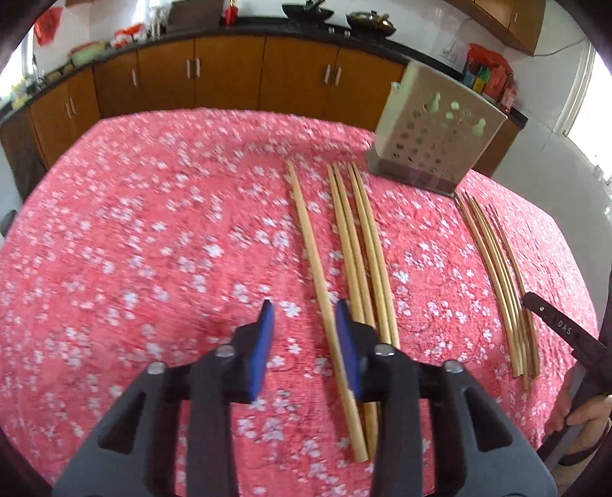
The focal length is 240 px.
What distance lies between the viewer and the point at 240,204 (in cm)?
19.2

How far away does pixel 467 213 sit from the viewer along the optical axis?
0.251 m

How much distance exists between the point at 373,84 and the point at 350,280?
4.333 ft

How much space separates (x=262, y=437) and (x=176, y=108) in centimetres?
153.4

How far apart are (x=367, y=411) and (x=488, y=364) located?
0.125m

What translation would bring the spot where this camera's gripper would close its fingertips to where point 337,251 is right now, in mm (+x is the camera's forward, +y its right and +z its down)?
(51, 25, -33)

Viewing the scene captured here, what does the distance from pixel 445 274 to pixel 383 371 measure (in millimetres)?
159

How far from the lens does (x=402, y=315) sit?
0.157m

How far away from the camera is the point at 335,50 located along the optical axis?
871 mm

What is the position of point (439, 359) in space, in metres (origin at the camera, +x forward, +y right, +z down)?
(0.139, 0.099, 0.081)

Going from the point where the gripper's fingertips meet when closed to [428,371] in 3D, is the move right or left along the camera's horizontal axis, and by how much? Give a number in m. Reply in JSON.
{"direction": "right", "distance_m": 0.045}

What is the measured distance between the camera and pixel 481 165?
1.415 meters

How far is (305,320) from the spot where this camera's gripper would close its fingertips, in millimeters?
17

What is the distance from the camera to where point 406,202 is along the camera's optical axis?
0.240 metres

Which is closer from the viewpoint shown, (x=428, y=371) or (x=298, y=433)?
(x=428, y=371)

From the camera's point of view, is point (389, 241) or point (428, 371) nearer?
point (428, 371)

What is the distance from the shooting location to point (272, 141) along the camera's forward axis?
0.262 meters

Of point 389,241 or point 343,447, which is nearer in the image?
point 343,447

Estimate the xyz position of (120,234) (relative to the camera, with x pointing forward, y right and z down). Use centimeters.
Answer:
(15.1, -15.3, -1.3)

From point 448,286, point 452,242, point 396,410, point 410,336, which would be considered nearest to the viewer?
point 396,410

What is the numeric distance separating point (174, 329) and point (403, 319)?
0.508ft

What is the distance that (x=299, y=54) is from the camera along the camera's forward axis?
34.93 inches

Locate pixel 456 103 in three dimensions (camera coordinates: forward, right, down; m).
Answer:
(0.164, 0.151, -0.147)

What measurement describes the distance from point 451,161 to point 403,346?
22.0cm

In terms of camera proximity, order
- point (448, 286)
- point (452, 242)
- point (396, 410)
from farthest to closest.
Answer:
1. point (452, 242)
2. point (448, 286)
3. point (396, 410)

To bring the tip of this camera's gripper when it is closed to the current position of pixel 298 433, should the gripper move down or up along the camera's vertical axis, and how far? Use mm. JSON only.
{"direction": "down", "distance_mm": 68}

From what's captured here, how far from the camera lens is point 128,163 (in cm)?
20.4
